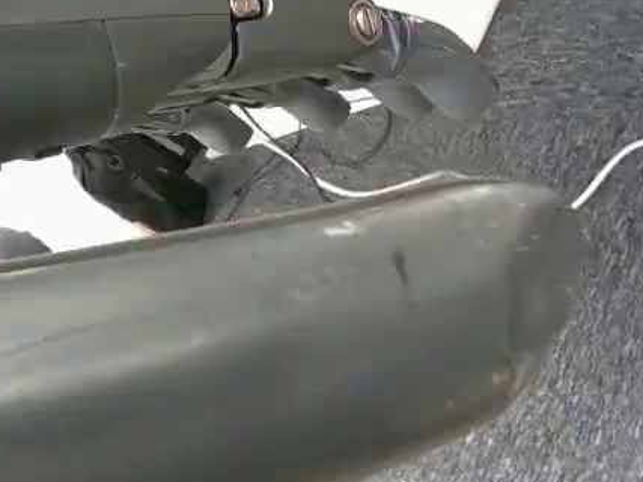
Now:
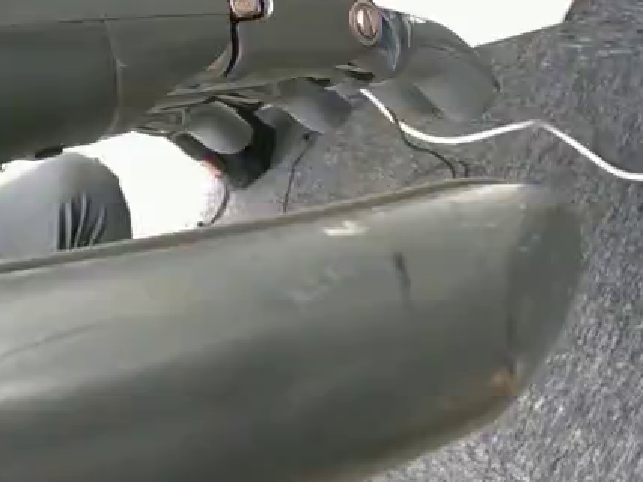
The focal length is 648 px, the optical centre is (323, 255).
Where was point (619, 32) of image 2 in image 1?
[516, 84]
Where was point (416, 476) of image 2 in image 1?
out of view
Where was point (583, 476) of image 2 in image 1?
out of view
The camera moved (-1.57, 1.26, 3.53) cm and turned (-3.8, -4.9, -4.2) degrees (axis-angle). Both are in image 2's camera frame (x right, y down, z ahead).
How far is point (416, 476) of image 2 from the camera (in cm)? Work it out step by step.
In image 1: out of view, so can't triangulate
Depth ≈ 76.5 cm
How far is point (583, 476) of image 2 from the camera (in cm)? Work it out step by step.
In image 1: out of view, so can't triangulate
Depth ≈ 62.6 cm
